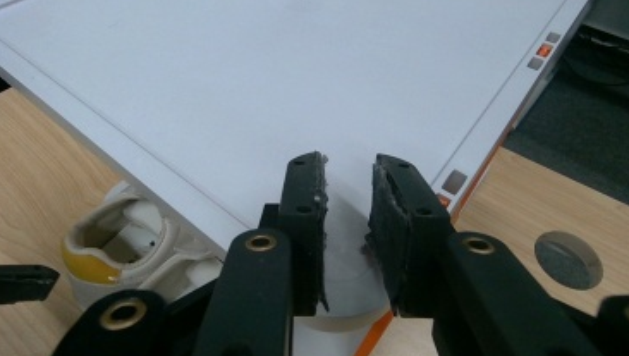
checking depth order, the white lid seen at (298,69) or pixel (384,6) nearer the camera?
That would be the white lid seen at (298,69).
